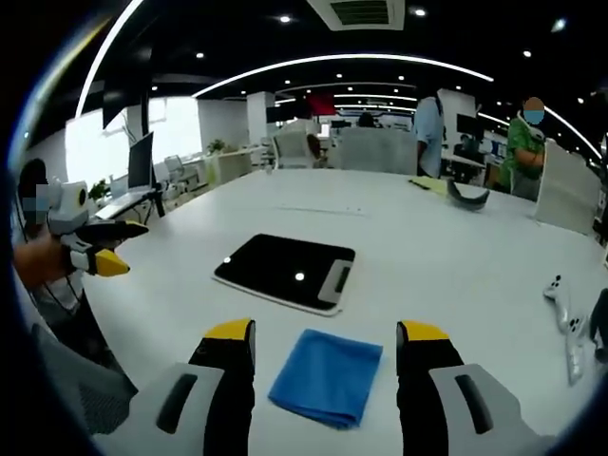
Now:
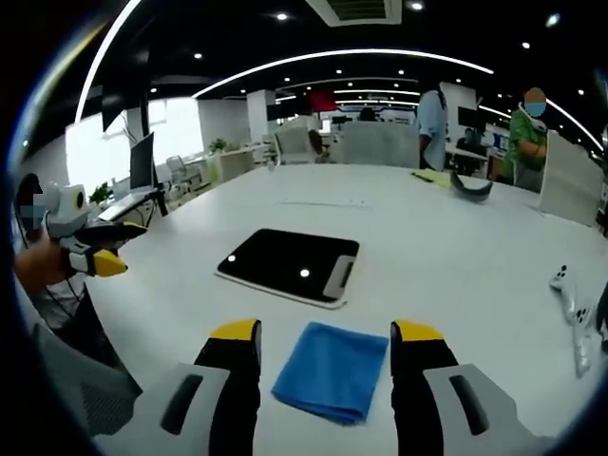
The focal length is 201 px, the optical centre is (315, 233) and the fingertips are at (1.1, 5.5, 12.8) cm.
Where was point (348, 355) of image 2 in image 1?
[342, 362]
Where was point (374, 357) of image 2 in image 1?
[368, 364]
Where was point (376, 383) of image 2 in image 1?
[370, 389]
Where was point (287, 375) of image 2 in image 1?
[283, 381]
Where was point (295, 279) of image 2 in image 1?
[291, 283]
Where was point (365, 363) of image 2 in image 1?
[359, 369]
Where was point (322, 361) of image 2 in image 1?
[317, 368]
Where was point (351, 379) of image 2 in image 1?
[346, 385]
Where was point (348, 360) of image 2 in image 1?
[342, 367]
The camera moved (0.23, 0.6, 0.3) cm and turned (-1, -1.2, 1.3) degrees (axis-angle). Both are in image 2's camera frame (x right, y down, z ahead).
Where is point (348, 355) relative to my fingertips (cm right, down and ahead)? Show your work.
In image 1: (342, 362)
Lens distortion: too large to triangulate
Depth ≈ 17.3 cm
Right of the camera ≈ 3.3 cm
Down from the camera ≈ 12.4 cm
From the fingertips = (right, down, depth) − fingertips = (3.3, 12.4, 17.3) − (1.1, 5.5, 12.8) = (2.2, 6.9, 4.5) cm
Would closing now pinch that exact spot? no
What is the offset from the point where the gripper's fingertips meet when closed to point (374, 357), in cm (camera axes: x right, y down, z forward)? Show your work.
In image 1: (368, 364)
Lens distortion: too large to triangulate
Depth ≈ 16.5 cm
Right of the camera ≈ 5.9 cm
Down from the camera ≈ 12.4 cm
From the fingertips = (right, down, depth) − fingertips = (5.9, 12.4, 16.5) − (1.1, 5.5, 12.8) = (4.8, 6.9, 3.7) cm
Would closing now pinch that exact spot? no
